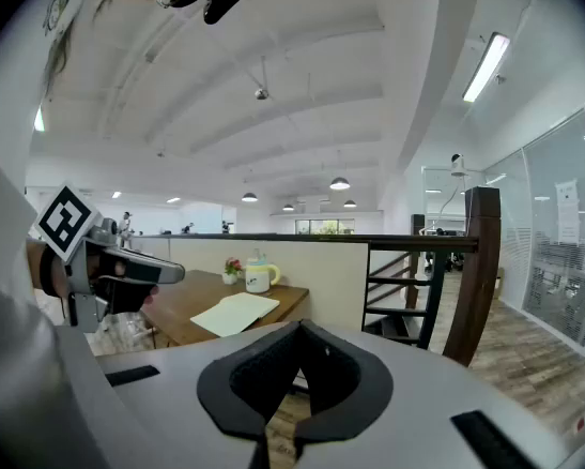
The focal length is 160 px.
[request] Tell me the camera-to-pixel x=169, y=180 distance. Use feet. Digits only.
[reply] 12.5
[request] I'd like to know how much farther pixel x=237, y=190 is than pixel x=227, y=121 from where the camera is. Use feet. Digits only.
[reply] 8.9
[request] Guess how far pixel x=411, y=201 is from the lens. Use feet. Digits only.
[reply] 8.4
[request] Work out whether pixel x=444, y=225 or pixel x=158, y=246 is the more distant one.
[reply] pixel x=444, y=225
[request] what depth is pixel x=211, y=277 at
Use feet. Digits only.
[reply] 3.3
